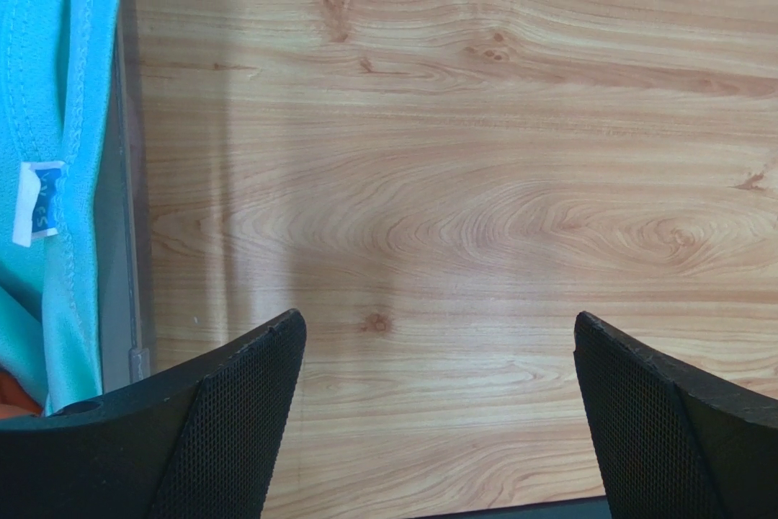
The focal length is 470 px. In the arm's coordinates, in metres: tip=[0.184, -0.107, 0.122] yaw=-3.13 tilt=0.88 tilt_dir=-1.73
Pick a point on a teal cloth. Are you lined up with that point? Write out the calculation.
Teal cloth: pixel (45, 38)
Going straight down, the gripper lands at: (397, 294)
Error right in the picture ≈ -0.126 m
Error up in the picture ≈ 0.092 m
Picture right, in the arm's axes = (cos(yaw), sin(yaw)) = (cos(-3.13), sin(-3.13)) = (-1.000, -0.012)
Picture up, in the arm's axes = (-sin(yaw), cos(yaw)) = (0.012, -1.000)
Move = error right · picture right + error up · picture up = -0.126 · (-1.000, -0.012) + 0.092 · (0.012, -1.000) = (0.127, -0.090) m
New position = tip + move = (0.184, -0.107) + (0.127, -0.090) = (0.311, -0.197) m
Distance to move = √(0.127² + (-0.090)²) = 0.156 m
Lined up (within 0.02 m)? 0.156 ≥ 0.02, so no
